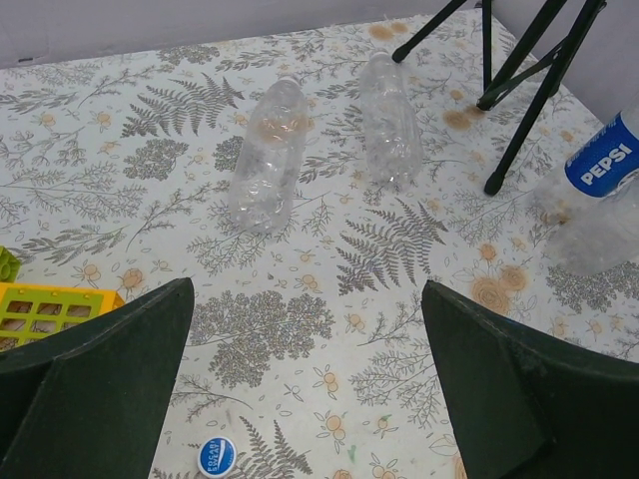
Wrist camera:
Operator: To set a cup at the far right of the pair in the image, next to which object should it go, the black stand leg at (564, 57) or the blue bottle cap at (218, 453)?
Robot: the black stand leg
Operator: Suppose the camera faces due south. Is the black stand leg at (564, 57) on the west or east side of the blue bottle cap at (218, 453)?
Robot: west
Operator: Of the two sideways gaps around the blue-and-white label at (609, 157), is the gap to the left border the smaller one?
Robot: no
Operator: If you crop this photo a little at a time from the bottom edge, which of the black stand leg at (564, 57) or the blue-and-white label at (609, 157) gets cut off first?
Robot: the blue-and-white label
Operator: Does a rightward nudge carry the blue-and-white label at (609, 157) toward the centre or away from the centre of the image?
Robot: away from the centre
